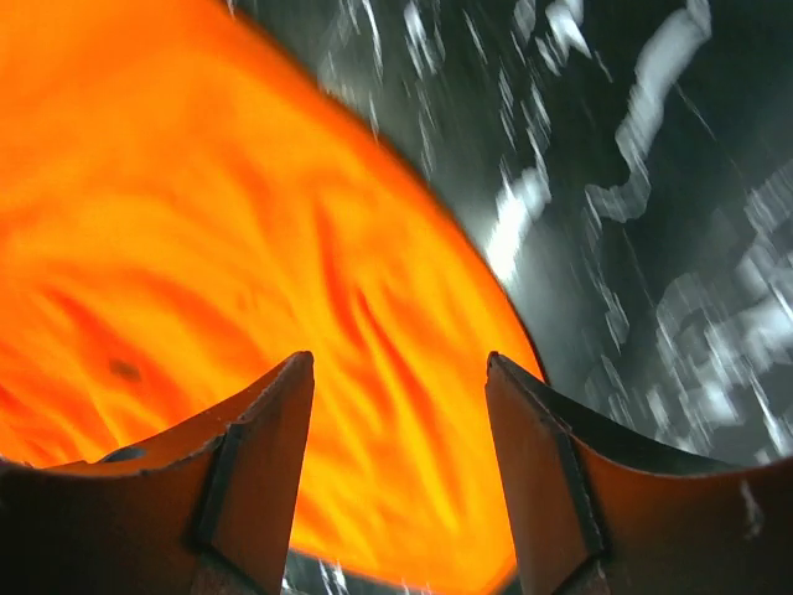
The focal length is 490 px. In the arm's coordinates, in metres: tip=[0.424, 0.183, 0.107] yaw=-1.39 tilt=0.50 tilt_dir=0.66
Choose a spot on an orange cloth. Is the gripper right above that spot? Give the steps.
Orange cloth: at (207, 223)
Where the gripper would land: (444, 264)
Gap right in the picture ≈ -0.123 m
Gap up in the picture ≈ 0.014 m
Picture right, in the arm's axes = (cos(yaw), sin(yaw)) = (cos(-1.39), sin(-1.39)) = (0.180, -0.984)
Picture up, in the arm's axes = (-sin(yaw), cos(yaw)) = (0.984, 0.180)
Move = gap right × picture right + gap up × picture up = -0.123 × (0.180, -0.984) + 0.014 × (0.984, 0.180) = (-0.008, 0.124) m
Goal = tip + move = (0.424, 0.183) + (-0.008, 0.124) = (0.416, 0.307) m
Length of the move = √((-0.008)² + 0.124²) = 0.124 m
Lined up (within 0.02 m)? 0.124 ≥ 0.02, so no
